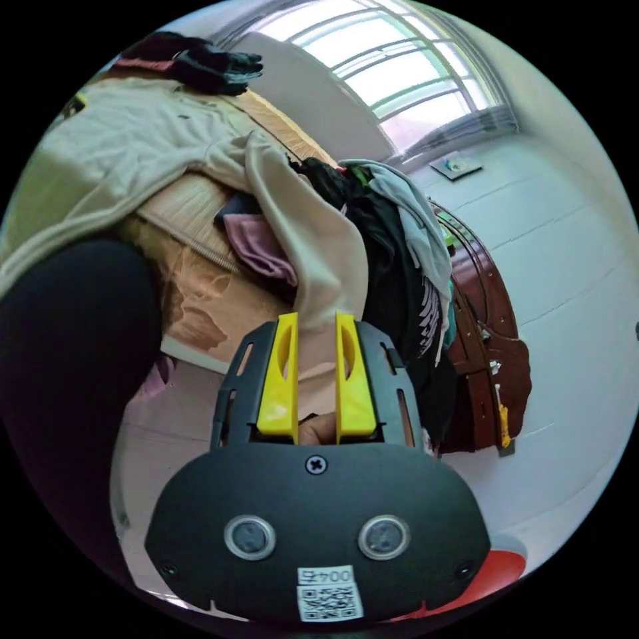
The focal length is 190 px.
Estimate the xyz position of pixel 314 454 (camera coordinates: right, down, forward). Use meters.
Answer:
(-0.002, 0.038, 0.047)

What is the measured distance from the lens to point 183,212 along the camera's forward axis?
0.187 metres

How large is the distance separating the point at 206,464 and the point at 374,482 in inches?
2.00

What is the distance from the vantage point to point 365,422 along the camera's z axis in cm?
6.1

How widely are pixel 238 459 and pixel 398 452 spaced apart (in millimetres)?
49

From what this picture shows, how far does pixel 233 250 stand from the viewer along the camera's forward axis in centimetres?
24.0

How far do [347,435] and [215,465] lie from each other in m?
0.045

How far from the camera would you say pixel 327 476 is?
0.042m

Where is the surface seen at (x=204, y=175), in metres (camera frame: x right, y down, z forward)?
(-0.218, -0.279, 0.239)

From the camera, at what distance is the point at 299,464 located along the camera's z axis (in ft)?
0.145

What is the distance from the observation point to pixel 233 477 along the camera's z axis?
40 millimetres

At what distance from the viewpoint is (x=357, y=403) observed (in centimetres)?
6.7

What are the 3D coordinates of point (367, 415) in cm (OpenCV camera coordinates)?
(1.7, 3.4, 6.3)

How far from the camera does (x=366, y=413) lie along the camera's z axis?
0.063 metres

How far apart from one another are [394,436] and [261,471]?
0.046 m

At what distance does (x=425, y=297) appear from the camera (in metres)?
0.389
